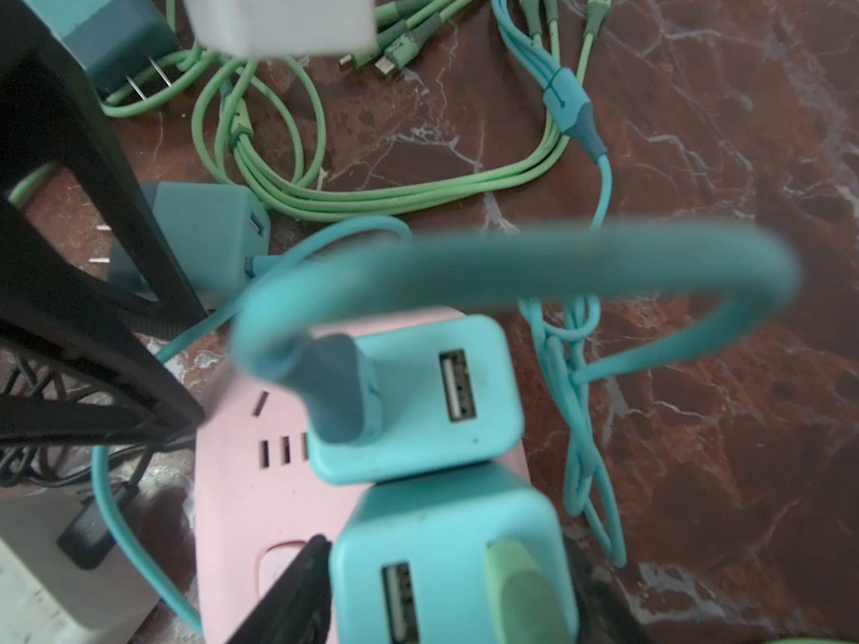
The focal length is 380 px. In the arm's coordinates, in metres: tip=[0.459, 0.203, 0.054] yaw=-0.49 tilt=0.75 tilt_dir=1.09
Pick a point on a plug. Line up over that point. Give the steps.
Plug: pixel (420, 532)
Going straight down, the gripper lands at: (430, 553)
Error right in the image ≈ -0.001 m
Error up in the image ≈ 0.010 m
Image right, in the arm's axes = (cos(yaw), sin(yaw)) = (cos(-0.49), sin(-0.49)) = (0.882, -0.471)
Image up, in the arm's axes = (-sin(yaw), cos(yaw)) = (0.471, 0.882)
Move = error right * image right + error up * image up = -0.001 * (0.882, -0.471) + 0.010 * (0.471, 0.882) = (0.004, 0.009) m
New position = tip + move = (0.459, 0.203) + (0.004, 0.009) = (0.463, 0.212) m
Distance to move = sqrt(0.004^2 + 0.009^2) = 0.010 m
Lined up already (within 0.02 m)? 0.010 < 0.02, so yes
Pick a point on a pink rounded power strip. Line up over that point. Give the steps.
Pink rounded power strip: pixel (264, 504)
Going straight down, the gripper lands at: (430, 553)
Error right in the image ≈ -0.048 m
Error up in the image ≈ 0.009 m
Image right, in the arm's axes = (cos(yaw), sin(yaw)) = (cos(-0.49), sin(-0.49)) = (0.882, -0.471)
Image up, in the arm's axes = (-sin(yaw), cos(yaw)) = (0.471, 0.882)
Move = error right * image right + error up * image up = -0.048 * (0.882, -0.471) + 0.009 * (0.471, 0.882) = (-0.038, 0.031) m
New position = tip + move = (0.459, 0.203) + (-0.038, 0.031) = (0.421, 0.234) m
Distance to move = sqrt((-0.038)^2 + 0.031^2) = 0.049 m
Lined up already (within 0.02 m)? 0.049 >= 0.02, so no
